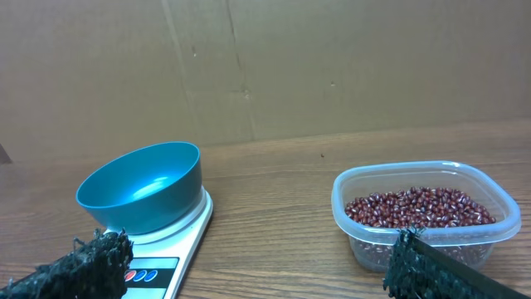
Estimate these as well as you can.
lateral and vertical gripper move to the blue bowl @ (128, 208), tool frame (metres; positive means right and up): [-0.16, -0.12]
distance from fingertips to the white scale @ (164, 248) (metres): 0.29
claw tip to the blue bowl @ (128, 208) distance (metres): 0.26
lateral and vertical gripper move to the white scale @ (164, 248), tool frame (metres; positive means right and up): [-0.13, -0.19]
